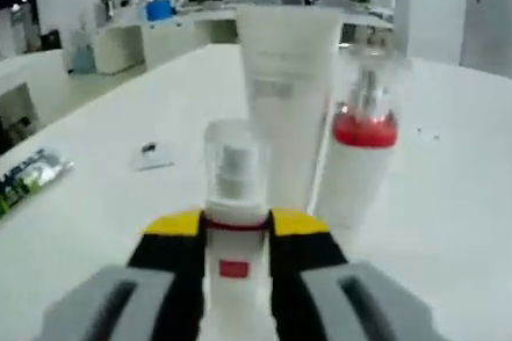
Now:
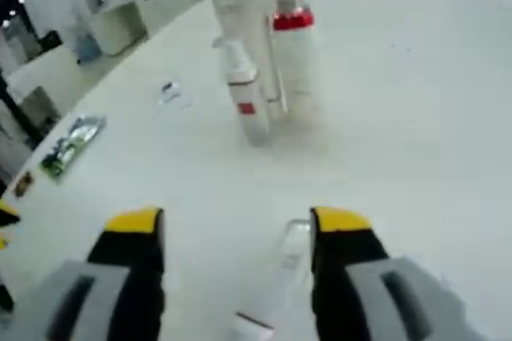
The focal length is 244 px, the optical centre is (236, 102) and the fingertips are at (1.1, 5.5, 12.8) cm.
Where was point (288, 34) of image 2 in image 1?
[360, 152]
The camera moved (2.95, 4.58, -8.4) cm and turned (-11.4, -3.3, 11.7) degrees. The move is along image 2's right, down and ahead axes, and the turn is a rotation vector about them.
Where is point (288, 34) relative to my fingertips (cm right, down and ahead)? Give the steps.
Match in image 1: (360, 152)
Lens distortion: too large to triangulate
Depth ≈ 19.5 cm
Right of the camera ≈ 4.3 cm
Down from the camera ≈ -5.7 cm
Offset = (right, down, depth) - fingertips = (4.3, -5.7, 19.5) - (1.1, 5.5, 12.8) = (3.2, -11.2, 6.7) cm
Between the fingers? no
